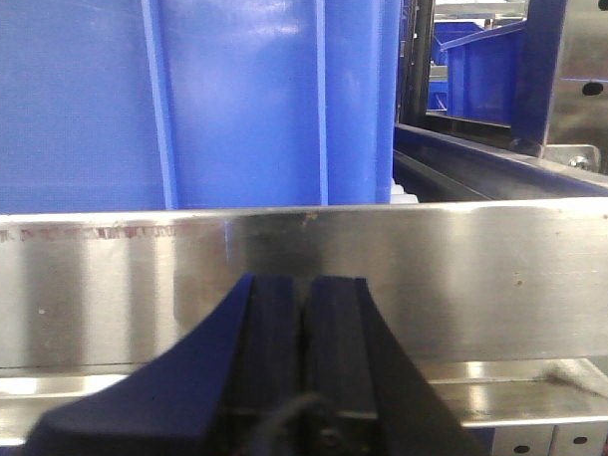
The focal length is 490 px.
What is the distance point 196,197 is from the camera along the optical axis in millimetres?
207

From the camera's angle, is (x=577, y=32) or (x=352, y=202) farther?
(x=577, y=32)

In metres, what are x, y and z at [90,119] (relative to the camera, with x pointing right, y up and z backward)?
(-0.085, 0.043, -0.193)

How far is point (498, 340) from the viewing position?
0.669ft

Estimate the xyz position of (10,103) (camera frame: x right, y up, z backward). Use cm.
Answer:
(-11.5, 4.9, -18.9)

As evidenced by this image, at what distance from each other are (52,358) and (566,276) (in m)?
0.206

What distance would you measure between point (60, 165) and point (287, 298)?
0.146 metres

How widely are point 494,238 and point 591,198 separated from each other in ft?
0.132

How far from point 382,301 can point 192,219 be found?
81 millimetres

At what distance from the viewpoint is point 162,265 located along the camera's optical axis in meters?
0.189

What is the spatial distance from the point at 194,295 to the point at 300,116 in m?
0.083

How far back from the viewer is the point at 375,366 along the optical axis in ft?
0.265

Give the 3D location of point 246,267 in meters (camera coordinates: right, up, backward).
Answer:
(-0.022, -0.015, -0.188)

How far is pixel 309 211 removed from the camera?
18.2 centimetres

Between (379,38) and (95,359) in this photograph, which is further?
(95,359)

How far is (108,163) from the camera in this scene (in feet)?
0.668

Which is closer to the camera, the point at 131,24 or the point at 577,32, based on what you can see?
the point at 131,24

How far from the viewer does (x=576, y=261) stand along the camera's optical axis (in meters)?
0.197

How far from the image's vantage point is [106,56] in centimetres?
18.3

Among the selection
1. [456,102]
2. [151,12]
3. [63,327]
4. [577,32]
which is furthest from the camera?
[456,102]

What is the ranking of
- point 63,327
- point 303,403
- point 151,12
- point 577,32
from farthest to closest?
point 577,32, point 63,327, point 151,12, point 303,403

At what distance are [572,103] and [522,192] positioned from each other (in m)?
0.065

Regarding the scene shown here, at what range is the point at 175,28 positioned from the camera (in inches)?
7.03
